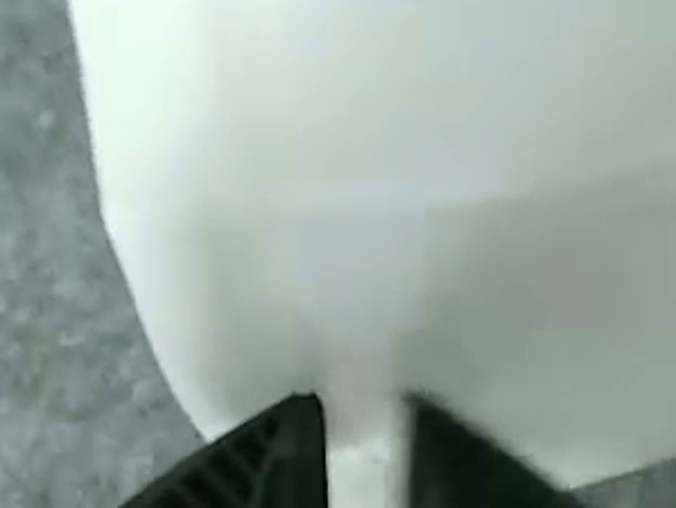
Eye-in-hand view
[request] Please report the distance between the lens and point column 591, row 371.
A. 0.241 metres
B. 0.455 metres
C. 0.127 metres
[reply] C
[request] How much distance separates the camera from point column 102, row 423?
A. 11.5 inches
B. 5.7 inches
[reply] B
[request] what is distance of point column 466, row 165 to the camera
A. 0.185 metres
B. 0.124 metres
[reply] B
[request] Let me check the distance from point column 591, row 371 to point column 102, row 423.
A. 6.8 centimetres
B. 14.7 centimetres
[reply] A
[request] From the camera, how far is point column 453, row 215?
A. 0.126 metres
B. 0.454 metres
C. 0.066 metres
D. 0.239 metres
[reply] A
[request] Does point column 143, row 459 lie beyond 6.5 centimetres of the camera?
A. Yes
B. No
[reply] A
